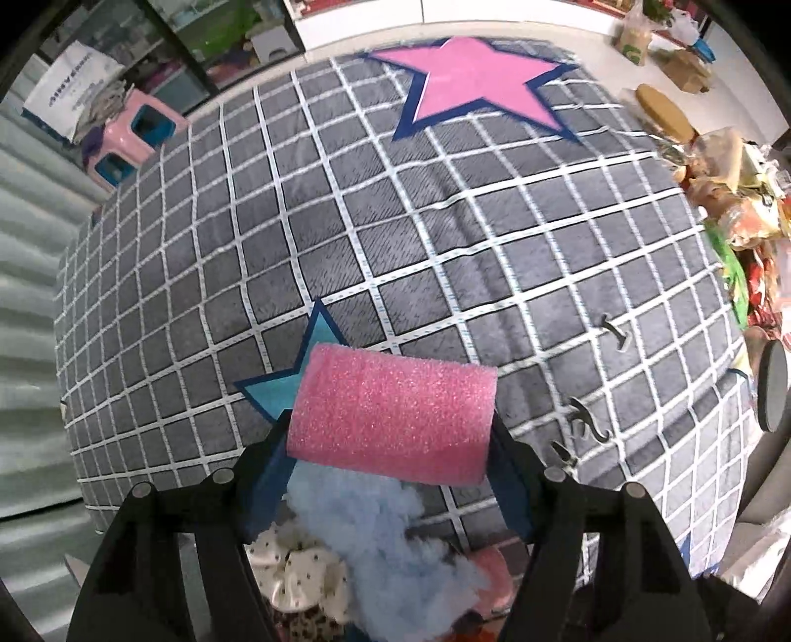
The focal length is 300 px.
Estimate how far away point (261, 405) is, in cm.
17.7
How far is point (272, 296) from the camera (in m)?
0.18
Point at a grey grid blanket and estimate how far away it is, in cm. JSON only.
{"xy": [487, 239], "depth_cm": 16.7}
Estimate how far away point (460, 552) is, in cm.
15.1
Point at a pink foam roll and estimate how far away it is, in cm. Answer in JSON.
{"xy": [402, 418], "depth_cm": 9.4}
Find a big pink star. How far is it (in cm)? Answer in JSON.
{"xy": [462, 85], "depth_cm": 18.1}
